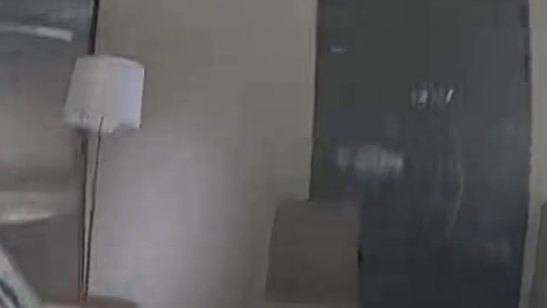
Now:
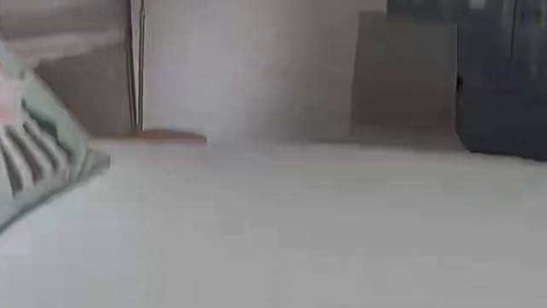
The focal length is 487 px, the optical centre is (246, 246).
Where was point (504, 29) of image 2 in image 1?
[415, 201]
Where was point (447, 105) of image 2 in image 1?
[350, 280]
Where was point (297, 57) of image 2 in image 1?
[230, 232]
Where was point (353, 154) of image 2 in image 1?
out of view
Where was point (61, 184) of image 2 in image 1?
out of view
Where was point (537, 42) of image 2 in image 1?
[446, 211]
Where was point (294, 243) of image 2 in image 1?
out of view
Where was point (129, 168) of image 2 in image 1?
out of view
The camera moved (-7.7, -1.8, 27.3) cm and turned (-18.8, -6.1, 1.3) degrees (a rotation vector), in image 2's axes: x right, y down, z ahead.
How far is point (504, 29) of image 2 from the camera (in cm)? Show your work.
Match in image 1: (415, 201)
Lens distortion: too large to triangulate
Depth by eye ~ 222.3 cm
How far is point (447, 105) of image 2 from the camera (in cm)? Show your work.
Match in image 1: (350, 280)
Lens distortion: too large to triangulate
Depth by eye ~ 160.0 cm
